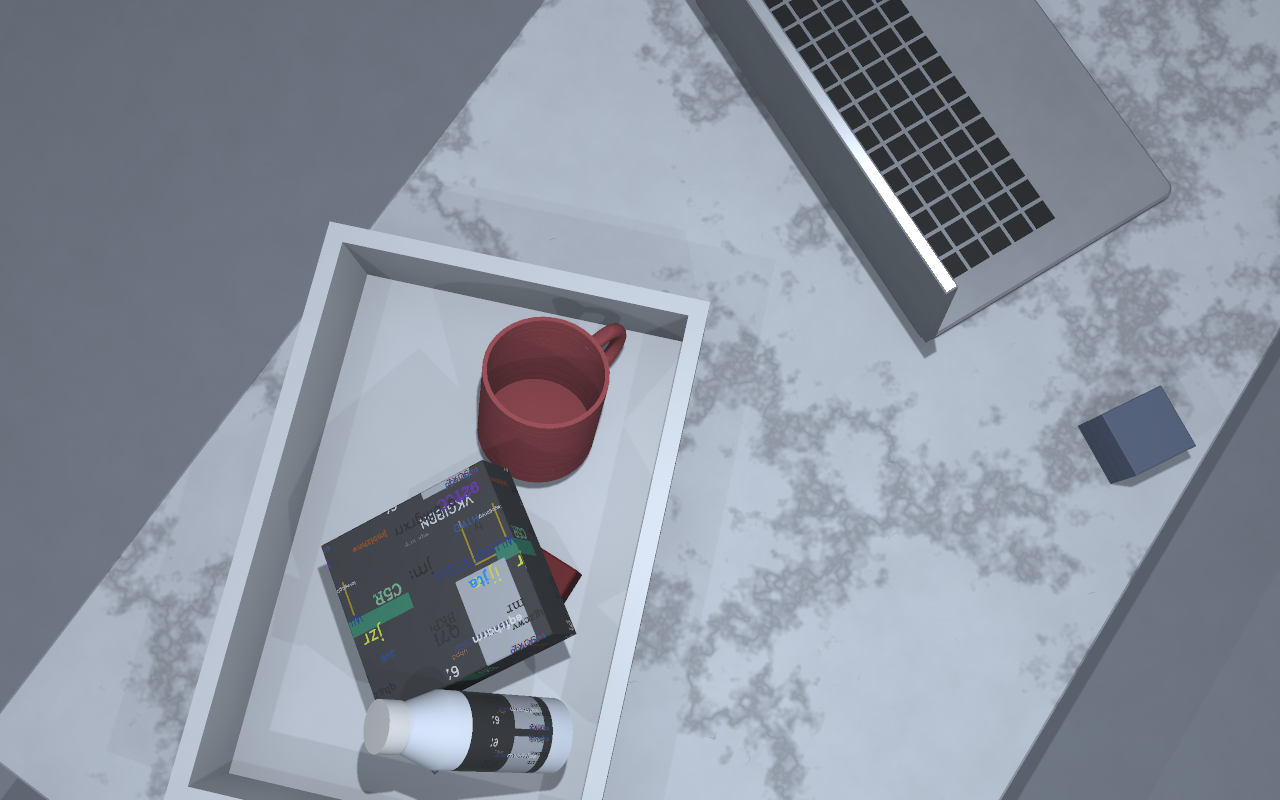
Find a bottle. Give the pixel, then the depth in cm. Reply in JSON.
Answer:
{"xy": [472, 731], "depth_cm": 66.8}

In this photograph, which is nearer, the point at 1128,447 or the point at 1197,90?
the point at 1128,447

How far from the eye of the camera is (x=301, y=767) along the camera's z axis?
787mm

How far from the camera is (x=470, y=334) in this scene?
0.845 metres

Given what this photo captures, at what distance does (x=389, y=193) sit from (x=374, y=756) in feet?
3.659

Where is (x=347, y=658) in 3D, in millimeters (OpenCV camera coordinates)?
(-199, 176, 801)

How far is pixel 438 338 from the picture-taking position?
845mm

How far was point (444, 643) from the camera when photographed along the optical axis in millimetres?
695

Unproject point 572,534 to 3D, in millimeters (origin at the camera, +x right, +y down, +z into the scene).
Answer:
(-47, 93, 817)

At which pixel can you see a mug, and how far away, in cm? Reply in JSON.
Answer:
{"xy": [544, 391], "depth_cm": 82.8}

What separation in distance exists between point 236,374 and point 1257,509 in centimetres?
145.6

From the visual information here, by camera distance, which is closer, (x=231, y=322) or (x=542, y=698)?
(x=542, y=698)

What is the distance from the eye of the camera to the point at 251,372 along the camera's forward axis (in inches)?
66.51

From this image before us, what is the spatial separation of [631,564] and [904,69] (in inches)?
16.41

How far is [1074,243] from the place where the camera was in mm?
847

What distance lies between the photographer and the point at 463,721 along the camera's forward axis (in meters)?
0.666

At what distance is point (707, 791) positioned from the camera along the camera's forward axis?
2.578 feet

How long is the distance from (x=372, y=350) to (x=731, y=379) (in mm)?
258

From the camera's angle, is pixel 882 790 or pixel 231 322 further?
pixel 231 322
